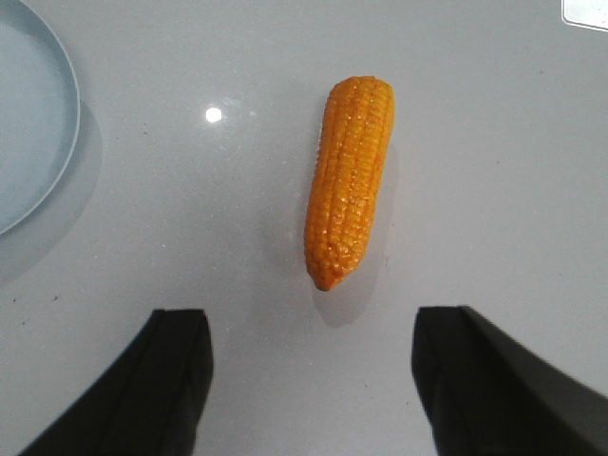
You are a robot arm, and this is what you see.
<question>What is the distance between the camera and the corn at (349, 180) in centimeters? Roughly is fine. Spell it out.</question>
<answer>Twenty-seven centimetres</answer>
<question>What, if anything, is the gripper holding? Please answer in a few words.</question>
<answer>Nothing at all</answer>
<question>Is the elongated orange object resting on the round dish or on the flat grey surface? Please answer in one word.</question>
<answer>Surface</answer>
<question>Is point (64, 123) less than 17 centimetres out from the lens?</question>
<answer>Nope</answer>
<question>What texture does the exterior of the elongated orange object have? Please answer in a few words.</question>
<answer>Bumpy, like rows of kernels</answer>
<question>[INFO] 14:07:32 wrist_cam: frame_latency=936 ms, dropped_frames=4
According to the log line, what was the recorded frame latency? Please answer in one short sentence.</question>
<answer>The recorded frame latency was 936 ms.</answer>
